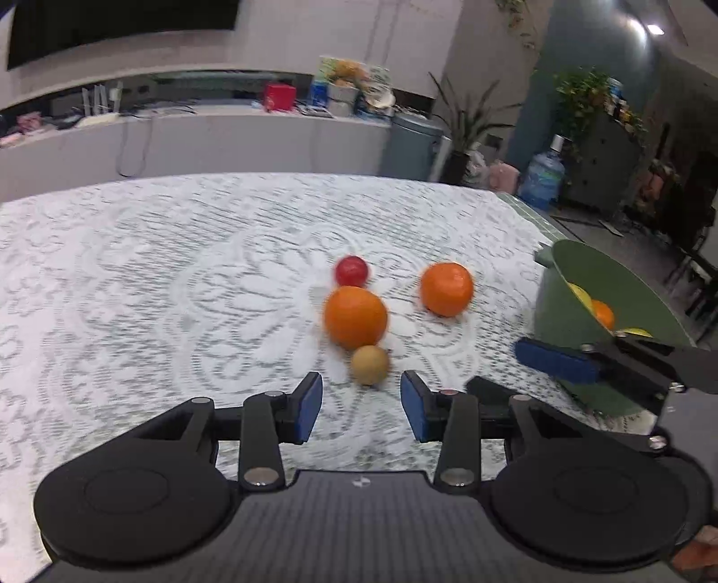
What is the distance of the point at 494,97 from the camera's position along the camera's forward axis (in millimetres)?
1814

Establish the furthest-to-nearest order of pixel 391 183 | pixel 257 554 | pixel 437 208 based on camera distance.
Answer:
pixel 391 183 > pixel 437 208 > pixel 257 554

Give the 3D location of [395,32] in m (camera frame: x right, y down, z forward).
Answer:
(0.190, -1.438, 1.366)

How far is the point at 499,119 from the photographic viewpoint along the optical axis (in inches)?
77.06

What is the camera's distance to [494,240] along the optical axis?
44.8cm

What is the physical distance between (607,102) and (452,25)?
62.81 inches

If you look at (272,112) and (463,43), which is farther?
(463,43)

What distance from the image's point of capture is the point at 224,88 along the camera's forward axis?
1325 millimetres

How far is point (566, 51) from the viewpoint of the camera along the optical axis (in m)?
1.635

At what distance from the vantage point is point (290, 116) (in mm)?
1302

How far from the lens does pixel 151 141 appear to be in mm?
1101

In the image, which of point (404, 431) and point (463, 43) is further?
point (463, 43)

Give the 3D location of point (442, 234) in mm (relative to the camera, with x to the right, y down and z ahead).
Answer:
(106, -84, 418)

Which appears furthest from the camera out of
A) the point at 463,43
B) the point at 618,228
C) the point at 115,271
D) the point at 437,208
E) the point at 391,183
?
the point at 618,228

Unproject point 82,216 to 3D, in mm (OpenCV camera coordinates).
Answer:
(-330, -99, 287)

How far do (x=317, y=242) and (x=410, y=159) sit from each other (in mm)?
1272

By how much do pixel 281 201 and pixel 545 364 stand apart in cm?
34.0

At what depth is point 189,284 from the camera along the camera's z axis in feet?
0.817

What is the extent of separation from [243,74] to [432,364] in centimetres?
169.8

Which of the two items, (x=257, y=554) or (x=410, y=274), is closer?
(x=257, y=554)

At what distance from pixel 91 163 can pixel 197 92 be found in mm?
625

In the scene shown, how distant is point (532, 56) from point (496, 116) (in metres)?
0.585

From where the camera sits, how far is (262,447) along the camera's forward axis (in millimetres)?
73
